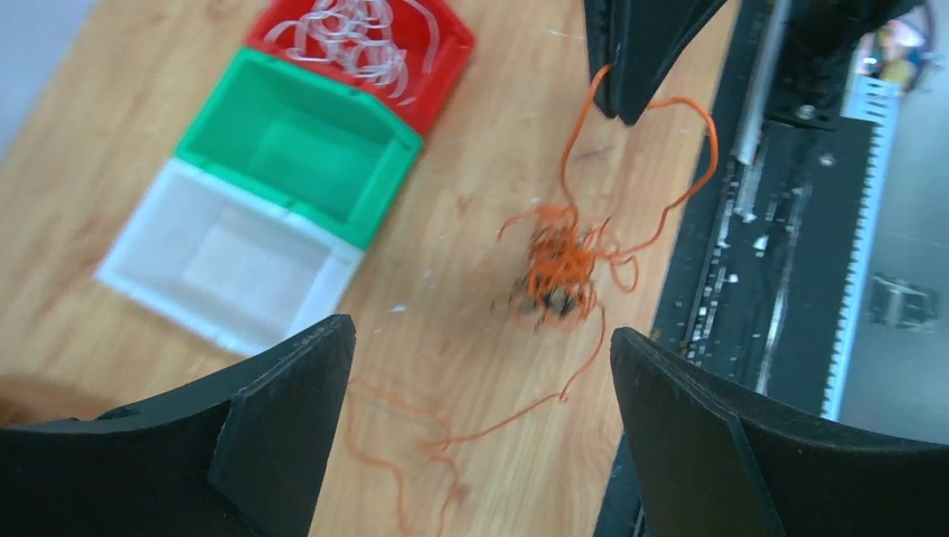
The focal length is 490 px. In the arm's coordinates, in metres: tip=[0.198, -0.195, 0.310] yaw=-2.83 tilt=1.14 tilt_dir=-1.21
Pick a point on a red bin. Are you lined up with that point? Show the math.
Red bin: pixel (430, 56)
Spot straight below the gripper: (518, 381)
Error right in the image ≈ -0.089 m
Error up in the image ≈ 0.322 m
Image right, in the arm's axes = (cos(yaw), sin(yaw)) = (cos(-2.83), sin(-2.83)) = (-0.952, -0.307)
Image up, in the arm's axes = (-sin(yaw), cos(yaw)) = (0.307, -0.952)
Move = error right × image right + error up × image up = -0.089 × (-0.952, -0.307) + 0.322 × (0.307, -0.952) = (0.184, -0.279) m
Goal = tip + move = (0.198, -0.195) + (0.184, -0.279) = (0.382, -0.474) m
Distance to move = √(0.184² + (-0.279)²) = 0.334 m
Lined up (within 0.02 m)? 0.334 ≥ 0.02, so no
